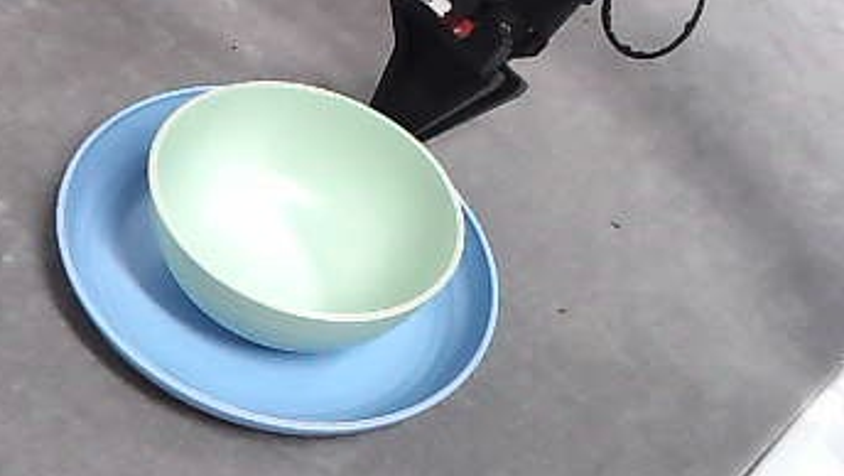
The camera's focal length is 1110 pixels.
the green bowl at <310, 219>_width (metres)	0.14
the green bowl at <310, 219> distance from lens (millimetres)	523
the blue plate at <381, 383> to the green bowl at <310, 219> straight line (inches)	4
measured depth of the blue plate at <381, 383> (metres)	0.47
